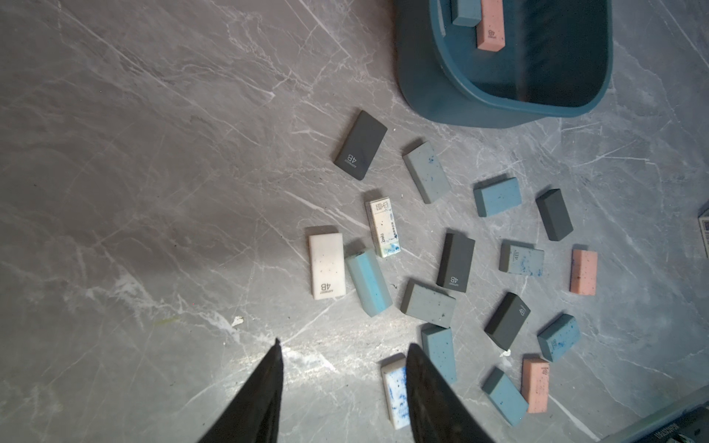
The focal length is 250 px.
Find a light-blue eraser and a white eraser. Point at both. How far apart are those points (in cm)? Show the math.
Light-blue eraser: at (368, 286), depth ≈ 18.6 cm
White eraser: at (326, 266), depth ≈ 18.1 cm
Difference in the image plane ≈ 3.4 cm
Depth difference = 18.6 - 18.1 = 0.5 cm
Straight-line distance = √(difference in the image plane² + depth difference²) = √(3.4² + 0.5²) = 3.4 cm
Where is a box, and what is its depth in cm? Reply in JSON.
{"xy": [461, 103], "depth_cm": 16.8}
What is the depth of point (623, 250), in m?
0.295
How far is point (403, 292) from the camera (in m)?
0.210
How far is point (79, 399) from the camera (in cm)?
14.7
